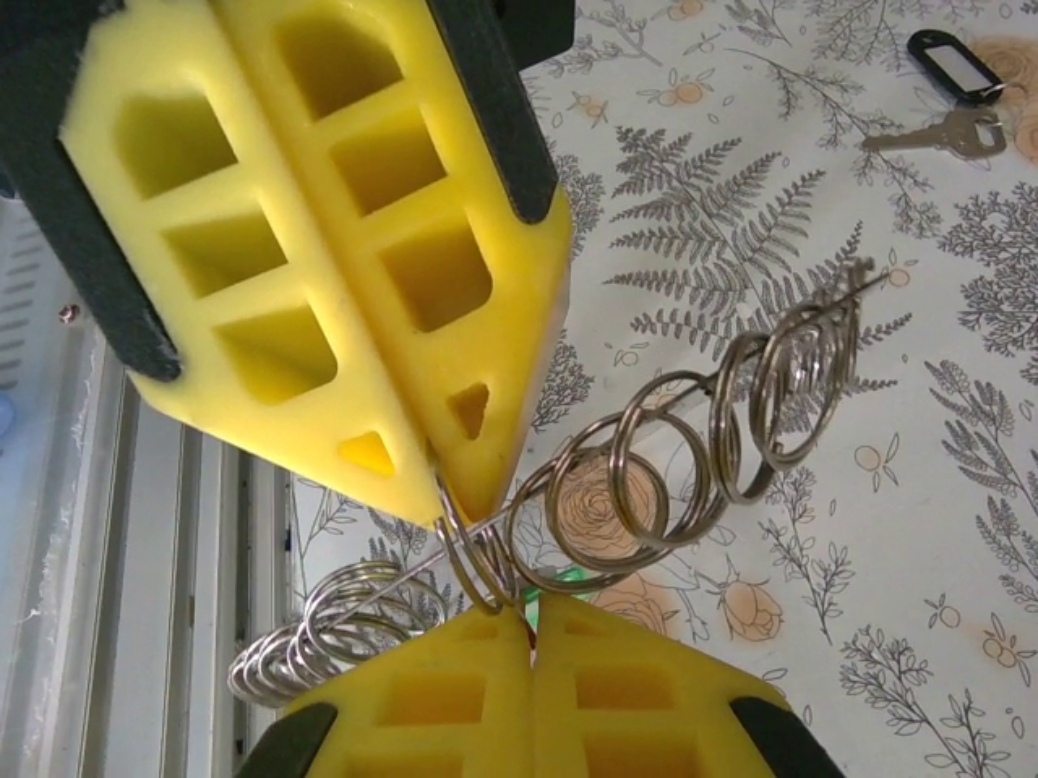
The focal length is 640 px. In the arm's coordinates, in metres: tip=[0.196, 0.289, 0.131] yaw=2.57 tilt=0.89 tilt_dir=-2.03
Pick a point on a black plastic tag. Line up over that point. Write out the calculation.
Black plastic tag: at (956, 62)
Spot straight below the gripper: (579, 660)
Gap right in the picture ≈ 0.174 m
Gap up in the picture ≈ 0.229 m
Picture right, in the arm's axes = (cos(yaw), sin(yaw)) = (cos(2.57), sin(2.57)) = (-0.841, 0.541)
Picture up, in the arm's axes = (-sin(yaw), cos(yaw)) = (-0.541, -0.841)
Move = gap right × picture right + gap up × picture up = 0.174 × (-0.841, 0.541) + 0.229 × (-0.541, -0.841) = (-0.270, -0.098) m
Goal = tip + move = (0.196, 0.289) + (-0.270, -0.098) = (-0.074, 0.191) m
Length of the move = √((-0.270)² + (-0.098)²) = 0.287 m
Already lined up (within 0.02 m)? 0.287 ≥ 0.02, so no
